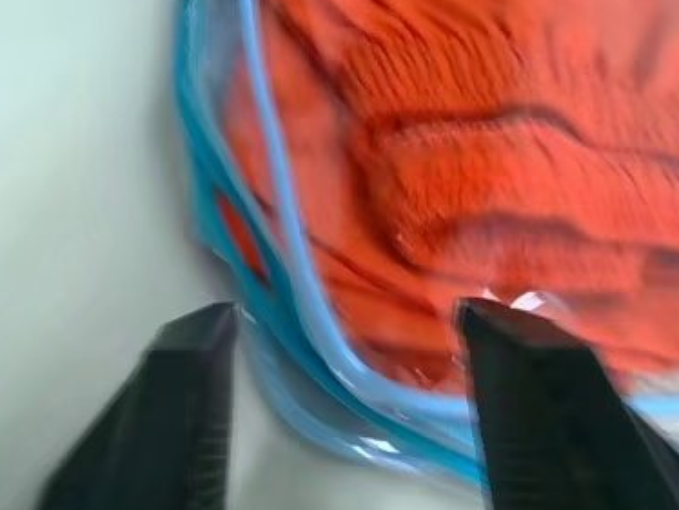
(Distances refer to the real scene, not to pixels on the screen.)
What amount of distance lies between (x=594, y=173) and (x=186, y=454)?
0.466 feet

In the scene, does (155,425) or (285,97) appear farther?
(285,97)

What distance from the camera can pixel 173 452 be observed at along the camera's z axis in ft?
0.209

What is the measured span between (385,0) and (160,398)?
15.0cm

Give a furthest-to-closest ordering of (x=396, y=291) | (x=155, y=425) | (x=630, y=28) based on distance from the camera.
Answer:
(x=630, y=28) > (x=396, y=291) > (x=155, y=425)

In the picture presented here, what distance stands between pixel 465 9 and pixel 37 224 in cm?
12.3

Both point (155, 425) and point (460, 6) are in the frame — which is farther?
point (460, 6)

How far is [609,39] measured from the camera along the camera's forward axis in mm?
215

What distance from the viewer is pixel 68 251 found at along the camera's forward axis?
0.162m

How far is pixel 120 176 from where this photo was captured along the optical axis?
178 mm

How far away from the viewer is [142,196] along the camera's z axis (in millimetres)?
176

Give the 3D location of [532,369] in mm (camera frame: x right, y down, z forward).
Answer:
(20, 12, 77)

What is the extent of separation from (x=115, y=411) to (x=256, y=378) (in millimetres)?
84

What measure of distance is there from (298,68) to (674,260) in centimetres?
10.6

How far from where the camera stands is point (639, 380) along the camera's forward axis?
17.2cm

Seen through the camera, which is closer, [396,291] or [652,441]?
[652,441]

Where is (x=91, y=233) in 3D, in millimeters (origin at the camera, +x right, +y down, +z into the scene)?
(-59, -5, 166)

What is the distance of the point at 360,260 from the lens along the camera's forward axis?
0.512 ft

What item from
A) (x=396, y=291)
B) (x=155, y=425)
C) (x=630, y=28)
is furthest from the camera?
(x=630, y=28)

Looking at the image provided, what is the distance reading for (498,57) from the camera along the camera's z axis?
0.186 meters

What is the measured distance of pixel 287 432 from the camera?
0.148 meters

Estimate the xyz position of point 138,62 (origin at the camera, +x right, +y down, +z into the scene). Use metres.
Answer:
(-0.058, -0.056, 0.204)
